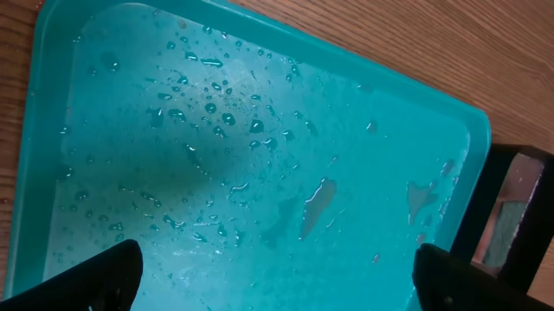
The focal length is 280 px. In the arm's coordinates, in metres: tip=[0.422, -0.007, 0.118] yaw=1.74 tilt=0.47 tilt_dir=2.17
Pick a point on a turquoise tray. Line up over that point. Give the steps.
Turquoise tray: pixel (229, 145)
Where the gripper would land: (207, 162)
Gap right in the image: about 0.017 m
Gap up in the image: about 0.010 m
Image right, in the arm's axes = (cos(yaw), sin(yaw)) = (cos(1.74), sin(1.74)) = (-0.168, 0.986)
Image up, in the arm's axes = (-sin(yaw), cos(yaw)) = (-0.986, -0.168)
Move = gap right * image right + gap up * image up = 0.017 * (-0.168, 0.986) + 0.010 * (-0.986, -0.168) = (-0.013, 0.015) m
Target = tip + move = (0.422, -0.007) + (-0.013, 0.015) = (0.409, 0.008) m
Distance to move = sqrt((-0.013)^2 + 0.015^2) = 0.01985 m
Lined up already (within 0.02 m)? 0.01985 < 0.02, so yes
